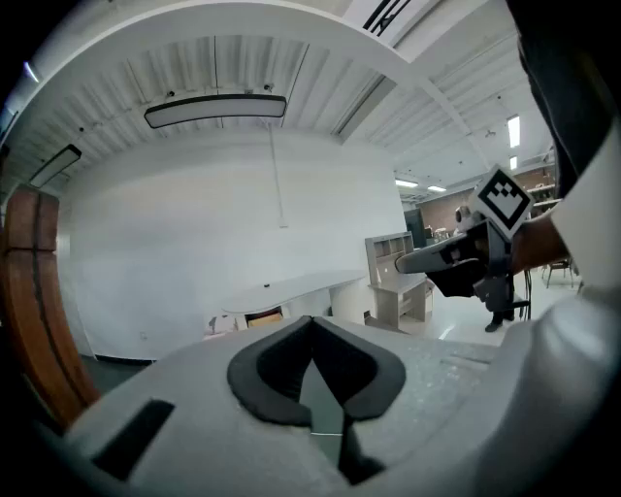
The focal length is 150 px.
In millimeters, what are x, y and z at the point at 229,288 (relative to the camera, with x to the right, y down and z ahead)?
(-750, 400, 1247)

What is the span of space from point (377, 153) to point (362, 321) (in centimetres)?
242.6

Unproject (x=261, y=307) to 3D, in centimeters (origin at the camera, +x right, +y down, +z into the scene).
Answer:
(-28.1, 35.9, 80.0)

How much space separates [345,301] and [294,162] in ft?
5.051

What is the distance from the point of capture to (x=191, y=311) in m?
1.105

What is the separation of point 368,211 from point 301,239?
1.008 metres

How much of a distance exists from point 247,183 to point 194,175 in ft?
1.882

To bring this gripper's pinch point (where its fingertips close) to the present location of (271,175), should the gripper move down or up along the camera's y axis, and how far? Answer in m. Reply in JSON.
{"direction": "up", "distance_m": 0.809}

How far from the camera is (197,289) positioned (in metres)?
1.144

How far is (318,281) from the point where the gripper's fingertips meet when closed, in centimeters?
114.5

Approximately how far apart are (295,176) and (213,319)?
1.672m

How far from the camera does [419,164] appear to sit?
2.685 metres

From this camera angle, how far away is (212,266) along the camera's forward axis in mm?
1210

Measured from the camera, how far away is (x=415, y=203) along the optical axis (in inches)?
203.93

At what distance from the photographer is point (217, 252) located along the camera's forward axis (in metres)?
1.232

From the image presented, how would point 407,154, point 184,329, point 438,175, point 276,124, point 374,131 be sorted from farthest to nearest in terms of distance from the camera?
point 438,175, point 407,154, point 374,131, point 276,124, point 184,329

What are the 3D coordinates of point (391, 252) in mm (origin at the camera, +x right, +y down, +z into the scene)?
(1085, 88, 1787)

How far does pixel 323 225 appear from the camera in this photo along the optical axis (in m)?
1.605

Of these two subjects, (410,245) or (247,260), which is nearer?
(247,260)

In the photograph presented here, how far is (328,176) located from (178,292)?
204.7 centimetres

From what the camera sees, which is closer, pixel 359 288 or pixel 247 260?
pixel 359 288

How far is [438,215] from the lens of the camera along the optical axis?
452.8 cm

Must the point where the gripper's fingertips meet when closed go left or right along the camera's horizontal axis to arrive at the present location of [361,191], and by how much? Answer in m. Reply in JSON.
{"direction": "right", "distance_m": 0.686}

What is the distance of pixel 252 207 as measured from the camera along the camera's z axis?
136.3 centimetres

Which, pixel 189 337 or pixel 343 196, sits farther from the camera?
pixel 343 196

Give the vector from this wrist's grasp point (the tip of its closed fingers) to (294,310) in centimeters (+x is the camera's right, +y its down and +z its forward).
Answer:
(-16.2, 60.7, 132.3)

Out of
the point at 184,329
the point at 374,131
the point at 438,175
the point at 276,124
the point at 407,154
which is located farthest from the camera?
the point at 438,175
